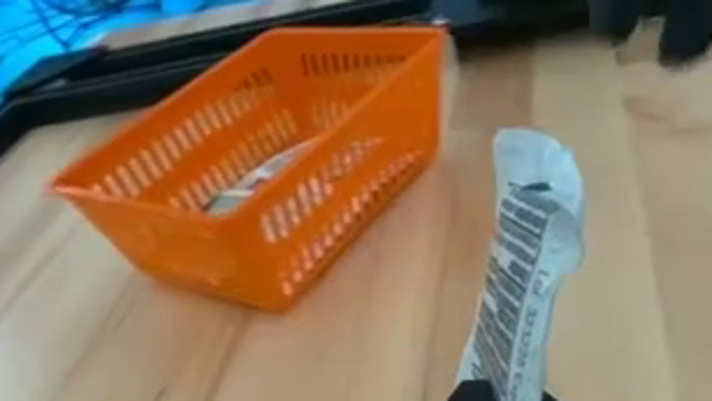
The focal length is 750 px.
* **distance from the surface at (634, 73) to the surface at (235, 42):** 0.297 meters
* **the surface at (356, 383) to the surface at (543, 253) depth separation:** 0.177 meters
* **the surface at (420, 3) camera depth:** 0.536 meters
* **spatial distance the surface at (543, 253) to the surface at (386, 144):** 0.255 meters
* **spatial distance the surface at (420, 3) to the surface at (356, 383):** 0.343 meters
